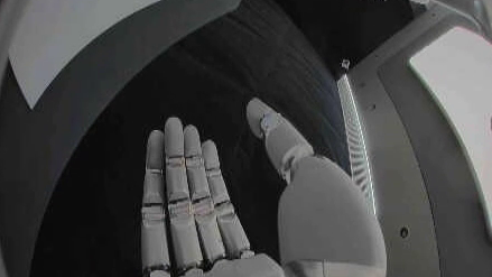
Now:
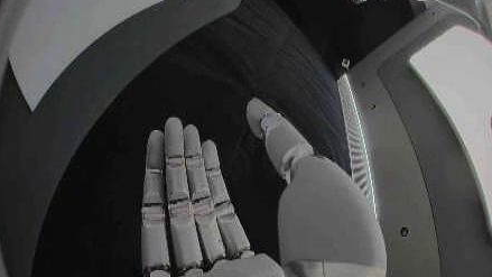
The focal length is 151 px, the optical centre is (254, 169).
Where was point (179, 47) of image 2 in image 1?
[179, 47]
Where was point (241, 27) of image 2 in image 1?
[241, 27]
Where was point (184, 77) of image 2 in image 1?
[184, 77]
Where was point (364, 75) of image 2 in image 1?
[364, 76]
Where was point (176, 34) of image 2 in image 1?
[176, 33]
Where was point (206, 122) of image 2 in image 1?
[206, 122]
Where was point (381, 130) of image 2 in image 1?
[381, 131]
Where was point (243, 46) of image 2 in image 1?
[243, 46]
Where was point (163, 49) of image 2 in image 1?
[162, 48]
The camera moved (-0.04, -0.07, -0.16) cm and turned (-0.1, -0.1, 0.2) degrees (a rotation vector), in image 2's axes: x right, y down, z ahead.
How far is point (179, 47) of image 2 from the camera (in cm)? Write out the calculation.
Match in image 1: (179, 47)
Lens distortion: too large to triangulate
Depth by eye ≈ 71.3 cm
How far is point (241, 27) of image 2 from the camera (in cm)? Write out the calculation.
Match in image 1: (241, 27)
Lens distortion: too large to triangulate
Depth by eye ≈ 115.2 cm
